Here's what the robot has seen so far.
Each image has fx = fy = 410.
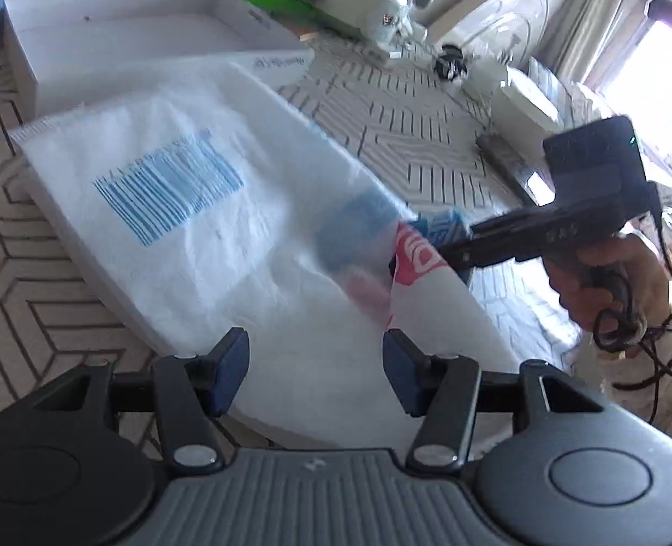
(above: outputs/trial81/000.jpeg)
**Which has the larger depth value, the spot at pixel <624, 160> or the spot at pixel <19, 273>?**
The spot at pixel <624, 160>.

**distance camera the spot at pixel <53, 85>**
Approximately 20.8 cm.

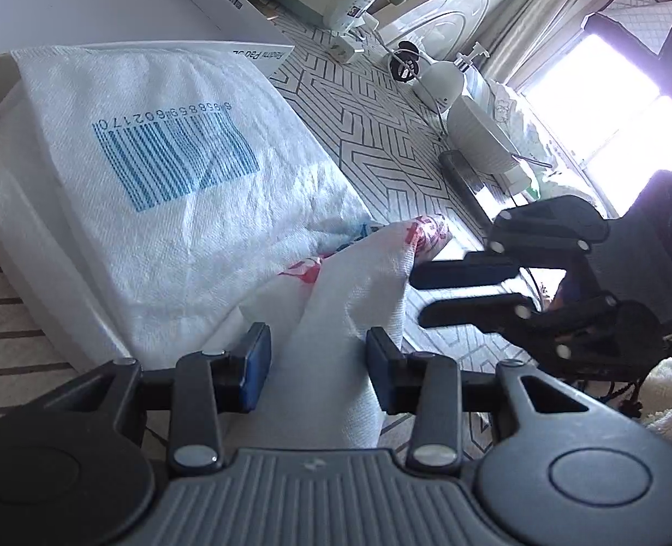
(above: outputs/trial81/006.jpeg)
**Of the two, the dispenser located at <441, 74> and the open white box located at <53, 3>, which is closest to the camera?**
The open white box.

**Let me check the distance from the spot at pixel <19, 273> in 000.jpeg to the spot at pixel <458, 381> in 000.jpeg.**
Approximately 21.9 cm.

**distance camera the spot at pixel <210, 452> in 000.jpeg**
Approximately 6.2 cm.

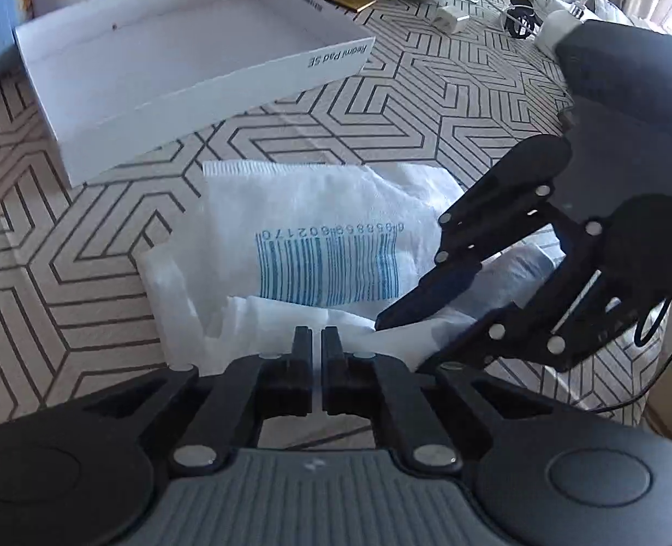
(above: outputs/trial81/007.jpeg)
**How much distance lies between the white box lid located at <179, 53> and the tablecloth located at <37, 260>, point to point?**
Approximately 21.5 cm.

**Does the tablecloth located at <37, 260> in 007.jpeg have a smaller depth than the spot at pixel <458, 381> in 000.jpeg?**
No.

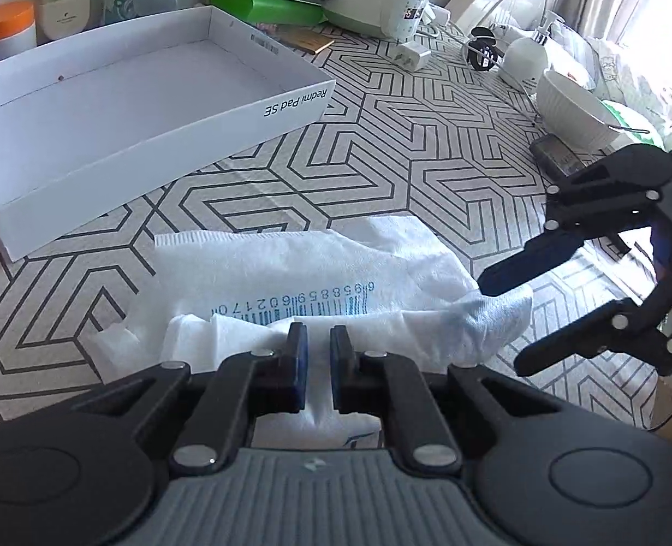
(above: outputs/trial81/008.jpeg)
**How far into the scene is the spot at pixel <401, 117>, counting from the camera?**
Approximately 37.6 cm.

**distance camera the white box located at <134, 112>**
Approximately 27.0 cm.

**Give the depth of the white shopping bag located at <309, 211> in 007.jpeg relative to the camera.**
Approximately 20.4 cm.

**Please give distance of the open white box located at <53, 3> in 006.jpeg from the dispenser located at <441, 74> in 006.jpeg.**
Approximately 58.5 cm.

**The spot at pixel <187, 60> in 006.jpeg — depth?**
Approximately 17.7 cm.

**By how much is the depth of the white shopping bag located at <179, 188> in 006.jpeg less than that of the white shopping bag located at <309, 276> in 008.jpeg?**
4.3 cm.

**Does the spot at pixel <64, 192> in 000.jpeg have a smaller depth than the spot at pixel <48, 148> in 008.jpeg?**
Yes.

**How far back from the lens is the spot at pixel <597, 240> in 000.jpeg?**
Approximately 23.1 cm.

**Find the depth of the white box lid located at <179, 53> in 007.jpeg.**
Approximately 29.3 cm.

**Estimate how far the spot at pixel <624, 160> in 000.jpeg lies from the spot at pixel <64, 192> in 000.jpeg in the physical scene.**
Approximately 35.1 cm.

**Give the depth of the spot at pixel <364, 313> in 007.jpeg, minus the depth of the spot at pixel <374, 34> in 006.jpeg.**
-47.1 cm.

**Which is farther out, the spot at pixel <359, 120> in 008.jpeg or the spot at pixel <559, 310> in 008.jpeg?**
The spot at pixel <359, 120> in 008.jpeg.

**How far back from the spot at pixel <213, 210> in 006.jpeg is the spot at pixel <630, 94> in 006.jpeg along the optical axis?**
Approximately 194.6 cm.

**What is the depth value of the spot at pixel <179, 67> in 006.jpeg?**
Approximately 16.9 cm.

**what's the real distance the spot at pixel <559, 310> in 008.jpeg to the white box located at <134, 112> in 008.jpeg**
Approximately 36.3 cm.

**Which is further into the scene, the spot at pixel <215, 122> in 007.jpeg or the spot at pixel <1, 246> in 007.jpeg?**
The spot at pixel <215, 122> in 007.jpeg.

